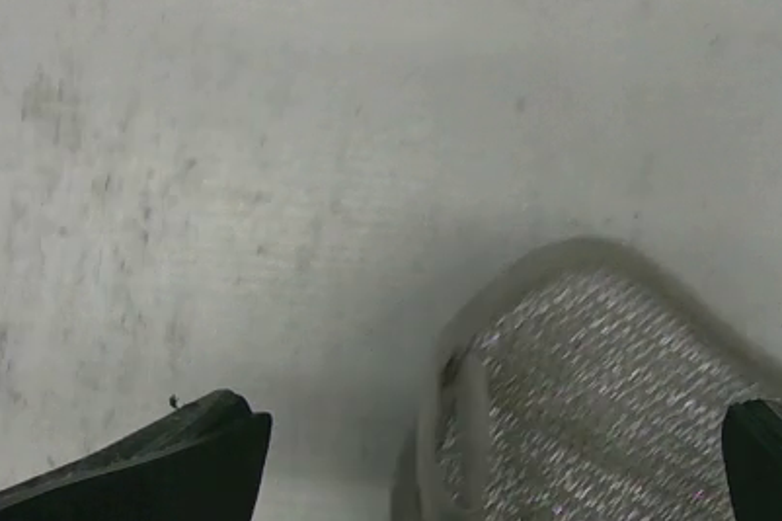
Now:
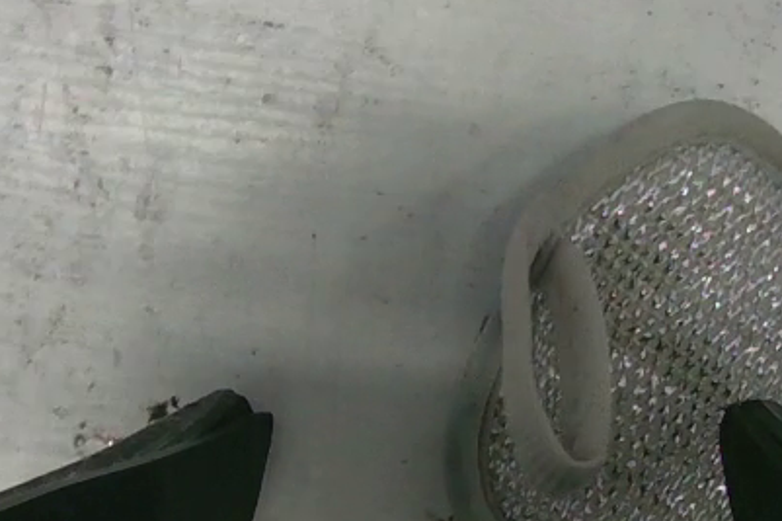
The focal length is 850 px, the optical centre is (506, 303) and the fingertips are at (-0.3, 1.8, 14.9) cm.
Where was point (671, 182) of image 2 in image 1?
[558, 299]
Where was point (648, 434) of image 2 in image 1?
[554, 494]
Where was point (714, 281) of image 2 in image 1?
[600, 374]
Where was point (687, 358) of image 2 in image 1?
[583, 433]
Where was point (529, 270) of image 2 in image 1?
[442, 371]
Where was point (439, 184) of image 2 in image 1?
[389, 307]
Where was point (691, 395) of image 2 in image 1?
[588, 462]
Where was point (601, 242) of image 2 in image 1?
[506, 348]
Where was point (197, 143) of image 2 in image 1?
[209, 285]
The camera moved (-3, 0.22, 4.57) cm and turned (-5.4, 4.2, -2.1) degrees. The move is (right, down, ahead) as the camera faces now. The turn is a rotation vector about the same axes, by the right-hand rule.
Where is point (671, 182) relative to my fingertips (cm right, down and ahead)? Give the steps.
In image 1: (558, 299)
Lens distortion: small
Corrected for the turn = (558, 299) rotated by (5.4, -4.2, 2.1) degrees = (497, 219)
Shift in x = 497 - 671 = -174 px
Pixels from centre = 497 - 506 = -9 px
Depth = (focal length · move right - pixels from centre · move ahead) / shift = (850 · (-3) - (-9) · 4.57) / (-174) = (-2550 - (-41.13)) / (-174) = -2508.87 / (-174) = 14.4 cm
Right of the camera = (x - centre x) · depth / focal length = (671 - 506) · 14.4 / 850 = 2.8 cm
Down from the camera = (y - centre y) · depth / focal length = (182 - 303) · 14.4 / 850 = -2.0 cm
From the fingertips = (right, down, depth) - fingertips = (2.8, -2.0, 14.4) - (-0.3, 1.8, 14.9) = (3.1, -3.8, -0.5) cm
Between the fingers? no
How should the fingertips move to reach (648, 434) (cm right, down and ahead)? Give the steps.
In image 1: (554, 494)
Lens distortion: small
Corrected for the turn = (554, 494) rotated by (5.4, -4.2, 2.1) degrees = (486, 412)
Shift in x = 486 - 648 = -162 px
Pixels from centre = 486 - 506 = -20 px
Depth = (focal length · move right - pixels from centre · move ahead) / shift = (850 · (-3) - (-20) · 4.57) / (-162) = (-2550 - (-91.4)) / (-162) = -2458.6 / (-162) = 15.2 cm
Right of the camera = (x - centre x) · depth / focal length = (648 - 506) · 15.2 / 850 = 2.5 cm
Down from the camera = (y - centre y) · depth / focal length = (434 - 303) · 15.2 / 850 = 2.3 cm
From the fingertips = (right, down, depth) - fingertips = (2.5, 2.3, 15.2) - (-0.3, 1.8, 14.9) = (2.8, 0.5, 0.3) cm
Between the fingers? maybe
